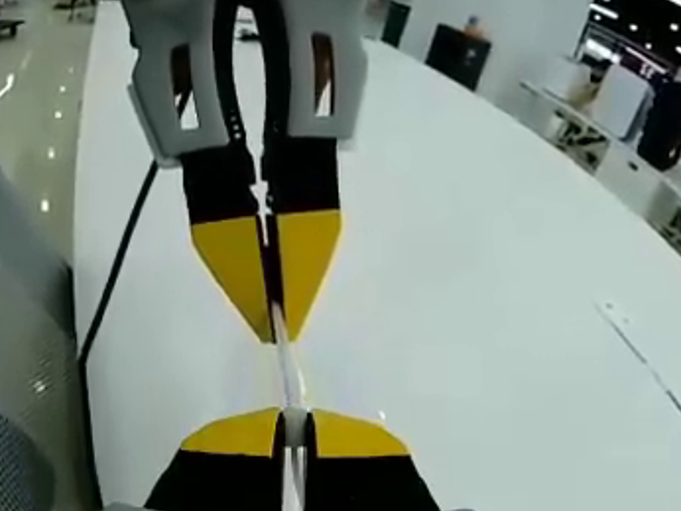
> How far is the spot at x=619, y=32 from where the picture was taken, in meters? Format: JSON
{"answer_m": 3.74}
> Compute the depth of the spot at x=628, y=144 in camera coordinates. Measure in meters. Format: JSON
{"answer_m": 1.85}
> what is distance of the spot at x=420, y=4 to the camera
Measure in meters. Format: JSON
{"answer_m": 2.53}
